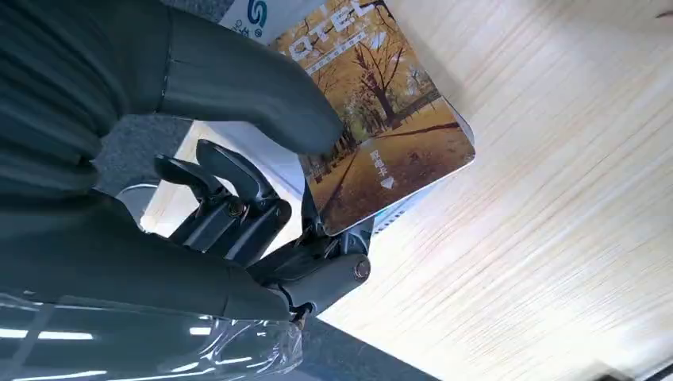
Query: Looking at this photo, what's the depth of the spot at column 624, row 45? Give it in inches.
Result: 6.5in
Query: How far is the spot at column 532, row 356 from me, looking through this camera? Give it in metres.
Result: 0.294m
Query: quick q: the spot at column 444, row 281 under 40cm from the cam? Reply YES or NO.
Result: YES
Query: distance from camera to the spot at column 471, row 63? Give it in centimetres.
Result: 17.0cm
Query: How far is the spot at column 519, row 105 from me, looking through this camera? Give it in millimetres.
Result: 181mm
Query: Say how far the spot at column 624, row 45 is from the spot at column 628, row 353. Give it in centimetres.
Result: 26.2cm
